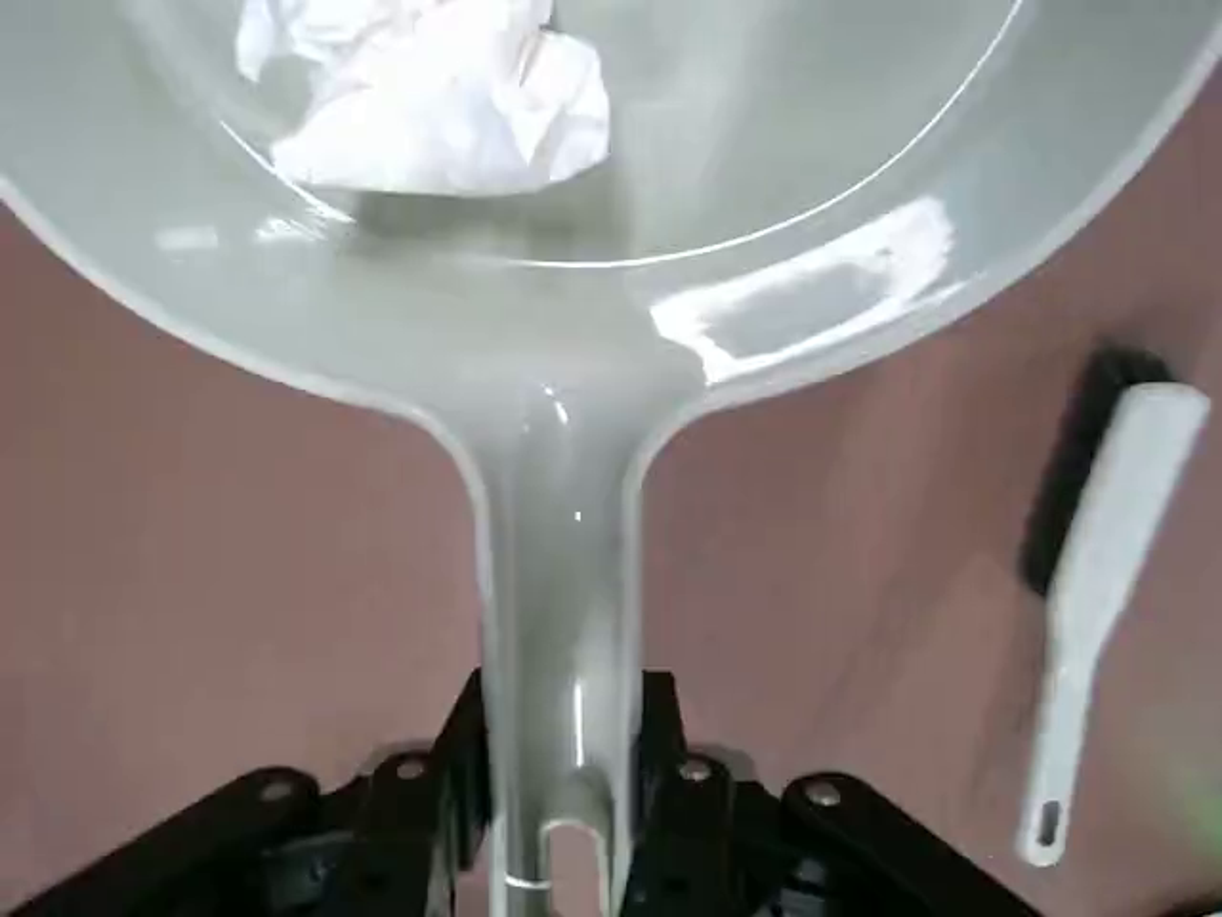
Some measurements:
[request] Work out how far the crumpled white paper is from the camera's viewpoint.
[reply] 0.146 m or so.
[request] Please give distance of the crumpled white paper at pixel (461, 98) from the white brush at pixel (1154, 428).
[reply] Just about 0.363 m.
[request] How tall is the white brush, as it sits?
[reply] I'd say 0.054 m.
